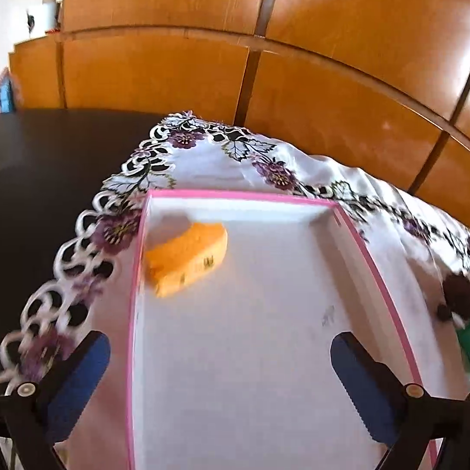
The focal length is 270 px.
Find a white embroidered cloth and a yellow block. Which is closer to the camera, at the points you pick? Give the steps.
White embroidered cloth: pixel (414, 242), depth: about 28.6 cm
Yellow block: pixel (182, 260), depth: about 17.5 cm
Comparison: 17.5 < 28.6
Closer to the camera: yellow block
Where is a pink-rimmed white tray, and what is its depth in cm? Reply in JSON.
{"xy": [242, 420], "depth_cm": 13.5}
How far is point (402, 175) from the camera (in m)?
0.41
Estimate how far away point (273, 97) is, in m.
0.37
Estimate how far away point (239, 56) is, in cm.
32.9
